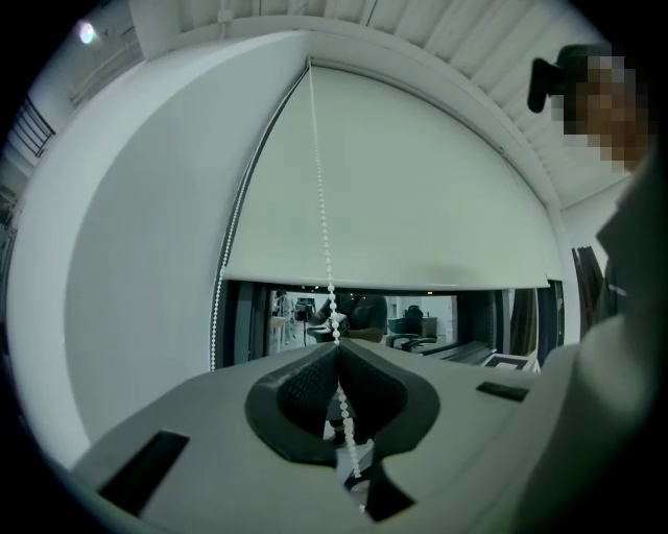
I'm trying to tell which is farther from the camera, the surface at x=455, y=272 or the surface at x=376, y=281. Answer: The surface at x=455, y=272
I'm trying to tell which is farther from the camera, the surface at x=290, y=127 or the surface at x=269, y=271. Answer: The surface at x=290, y=127
I'm trying to tell which is farther from the camera, the surface at x=366, y=257 or the surface at x=260, y=274. Answer: The surface at x=366, y=257
depth of the surface at x=265, y=248
A rough figure will do. Don't use digits. Answer: Two hundred fifty-three millimetres
